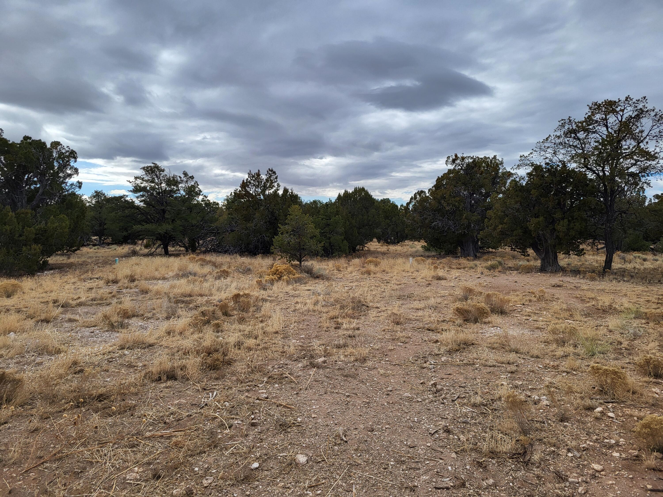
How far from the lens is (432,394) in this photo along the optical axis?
4.46 m

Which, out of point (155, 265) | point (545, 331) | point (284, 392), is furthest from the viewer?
point (155, 265)

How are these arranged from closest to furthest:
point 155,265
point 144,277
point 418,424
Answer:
point 418,424
point 144,277
point 155,265

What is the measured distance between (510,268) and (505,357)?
14.7 metres

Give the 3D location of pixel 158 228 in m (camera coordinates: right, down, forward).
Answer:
(-12.43, -1.45, 24.58)

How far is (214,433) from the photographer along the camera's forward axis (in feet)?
11.8

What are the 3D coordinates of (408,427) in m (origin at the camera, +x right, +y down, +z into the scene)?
(0.84, 1.93, 3.71)

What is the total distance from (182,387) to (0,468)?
74.0 inches

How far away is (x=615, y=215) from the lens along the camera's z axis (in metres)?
15.1

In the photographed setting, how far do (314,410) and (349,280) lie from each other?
34.7ft

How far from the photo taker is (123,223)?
26844 millimetres

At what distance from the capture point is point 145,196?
25.9 m

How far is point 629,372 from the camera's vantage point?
15.9 feet

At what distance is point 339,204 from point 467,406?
2610 centimetres

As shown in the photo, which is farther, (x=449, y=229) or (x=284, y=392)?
(x=449, y=229)

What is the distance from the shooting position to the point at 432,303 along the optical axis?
964 cm

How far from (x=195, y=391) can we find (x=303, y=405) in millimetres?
1523

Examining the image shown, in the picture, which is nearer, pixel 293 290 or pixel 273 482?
pixel 273 482

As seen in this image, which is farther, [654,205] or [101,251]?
[101,251]

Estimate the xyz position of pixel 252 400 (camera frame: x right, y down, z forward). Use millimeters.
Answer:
(-992, 1911, 4305)

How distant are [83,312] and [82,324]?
1.42 meters

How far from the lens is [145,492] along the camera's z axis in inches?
109

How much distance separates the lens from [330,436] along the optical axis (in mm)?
3557
